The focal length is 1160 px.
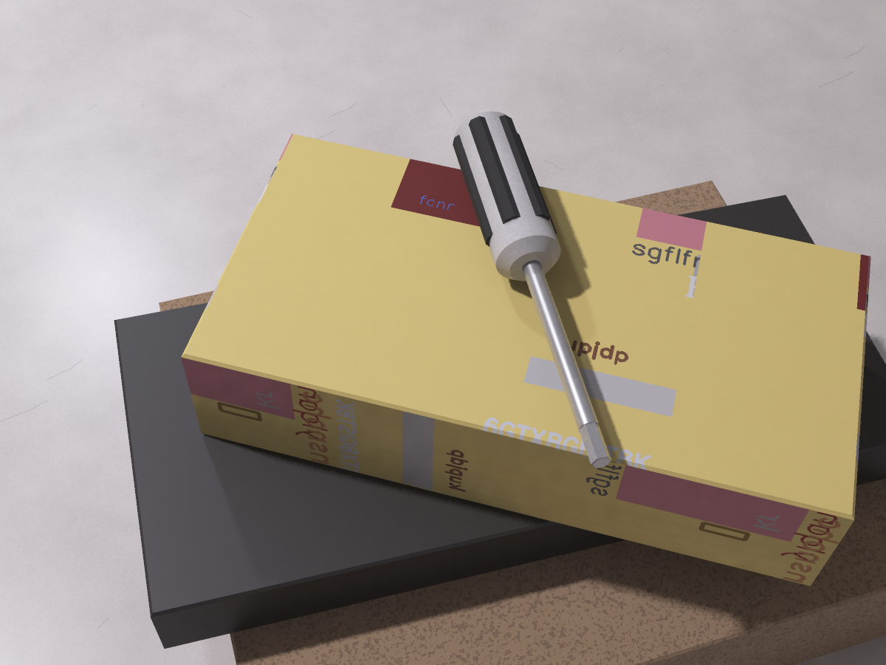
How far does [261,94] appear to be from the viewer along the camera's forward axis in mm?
518

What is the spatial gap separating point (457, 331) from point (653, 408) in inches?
2.15

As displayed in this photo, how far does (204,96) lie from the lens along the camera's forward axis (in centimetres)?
51.6

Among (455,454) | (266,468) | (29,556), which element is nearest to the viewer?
(455,454)

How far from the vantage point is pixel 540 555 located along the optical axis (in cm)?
33.3

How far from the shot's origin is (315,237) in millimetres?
325

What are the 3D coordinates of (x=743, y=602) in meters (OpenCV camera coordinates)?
(0.085, 0.077, 0.330)

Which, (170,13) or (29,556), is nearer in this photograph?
(29,556)

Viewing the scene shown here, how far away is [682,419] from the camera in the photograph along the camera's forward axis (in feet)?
0.960

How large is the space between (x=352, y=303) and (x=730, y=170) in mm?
245

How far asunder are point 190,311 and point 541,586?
5.29 inches

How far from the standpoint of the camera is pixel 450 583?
1.087 ft

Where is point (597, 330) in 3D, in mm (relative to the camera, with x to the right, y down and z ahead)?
(41, 0, 308)

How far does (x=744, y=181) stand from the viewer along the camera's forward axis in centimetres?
49.4

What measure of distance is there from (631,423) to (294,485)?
9.6 cm

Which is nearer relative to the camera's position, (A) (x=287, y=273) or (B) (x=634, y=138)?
(A) (x=287, y=273)

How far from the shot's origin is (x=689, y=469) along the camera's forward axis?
0.284m
